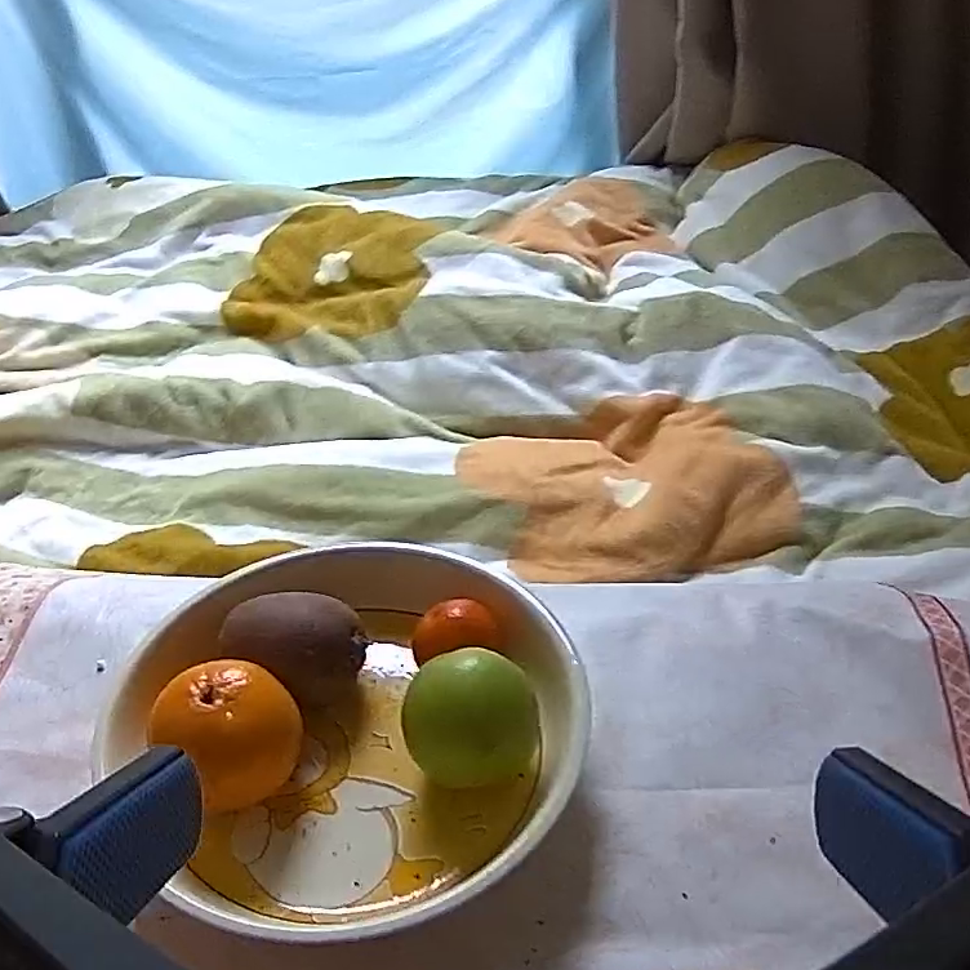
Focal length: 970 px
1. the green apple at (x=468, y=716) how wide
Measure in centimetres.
Around 5.1 centimetres, I'd say.
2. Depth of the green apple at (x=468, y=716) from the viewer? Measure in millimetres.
Maybe 346 millimetres.
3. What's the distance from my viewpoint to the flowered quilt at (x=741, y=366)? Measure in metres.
It's 0.864 metres away.
